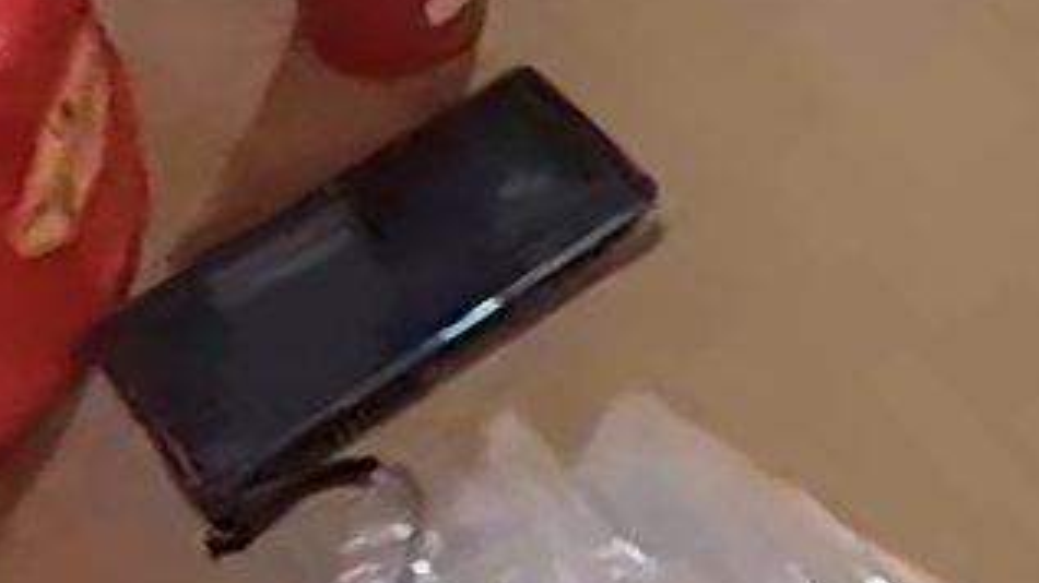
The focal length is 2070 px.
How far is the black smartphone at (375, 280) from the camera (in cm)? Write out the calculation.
Edge pixels: (156, 451), (597, 123)
Real size across the line of sight ≈ 16.4 cm
Apparent size = √((597 − 156)² + (451 − 123)²) = 550 px
Distance = focal length × real size ÷ apparent size = 2070 × 16.4 ÷ 550 = 61.7 cm
